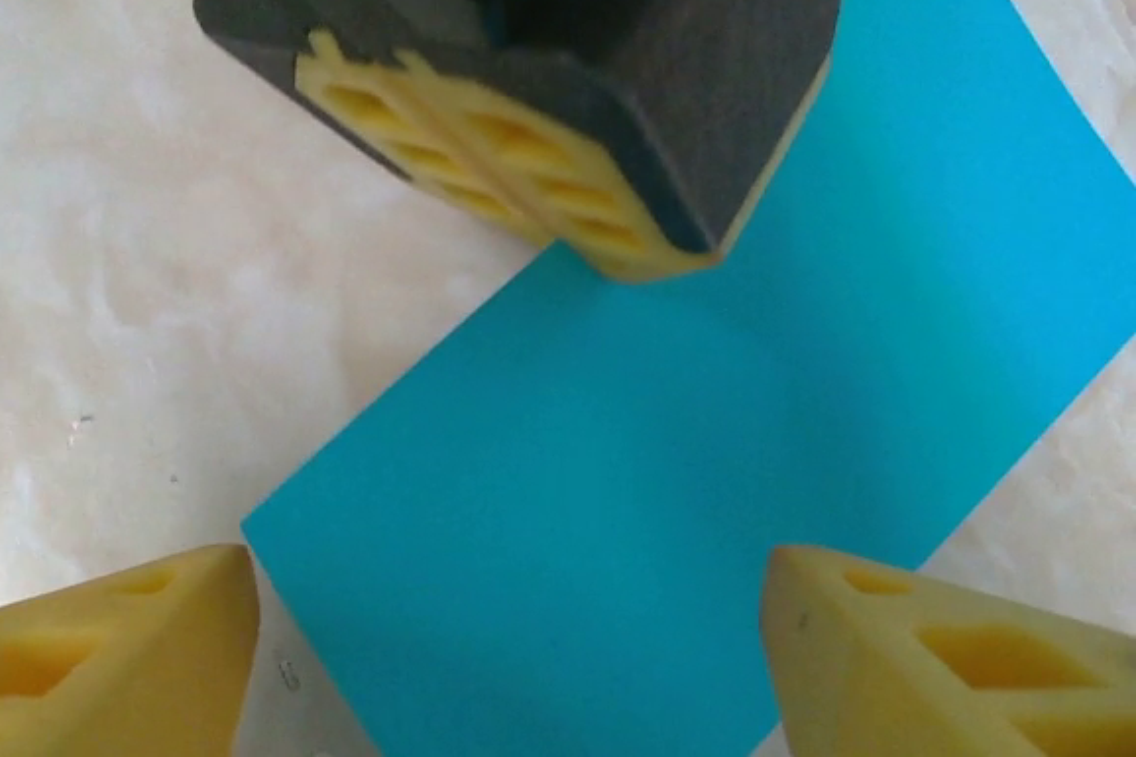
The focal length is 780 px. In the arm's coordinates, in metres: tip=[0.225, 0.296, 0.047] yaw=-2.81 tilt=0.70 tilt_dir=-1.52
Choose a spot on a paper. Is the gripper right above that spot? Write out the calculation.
Paper: pixel (722, 402)
Going straight down, the gripper lands at: (458, 552)
Error right in the picture ≈ 0.050 m
Error up in the picture ≈ 0.025 m
Picture right, in the arm's axes = (cos(yaw), sin(yaw)) = (cos(-2.81), sin(-2.81)) = (-0.946, -0.326)
Picture up, in the arm's axes = (-sin(yaw), cos(yaw)) = (0.326, -0.946)
Move = error right × picture right + error up × picture up = 0.050 × (-0.946, -0.326) + 0.025 × (0.326, -0.946) = (-0.039, -0.040) m
New position = tip + move = (0.225, 0.296) + (-0.039, -0.040) = (0.186, 0.256) m
Distance to move = √((-0.039)² + (-0.040)²) = 0.056 m
Lined up (within 0.02 m)? 0.056 ≥ 0.02, so no
